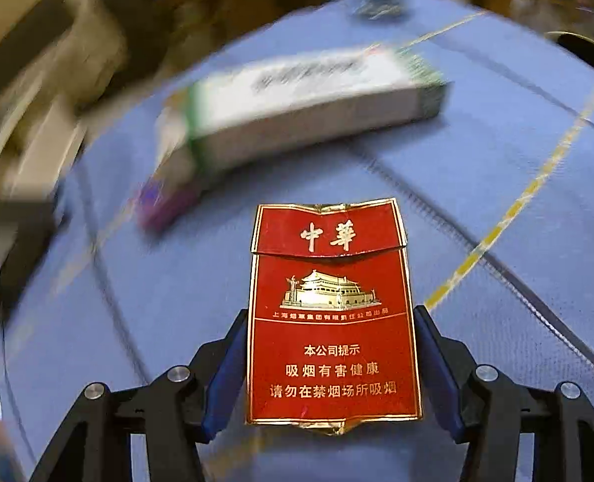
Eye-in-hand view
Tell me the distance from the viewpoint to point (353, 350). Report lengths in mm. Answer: Around 84 millimetres.
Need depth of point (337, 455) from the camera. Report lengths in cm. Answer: Close to 9.2 centimetres.
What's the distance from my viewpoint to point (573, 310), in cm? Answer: Roughly 8.8 centimetres.
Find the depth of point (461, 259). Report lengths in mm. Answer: It's about 113 millimetres away.
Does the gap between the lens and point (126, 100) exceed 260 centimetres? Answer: No.
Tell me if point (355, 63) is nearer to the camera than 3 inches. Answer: No.
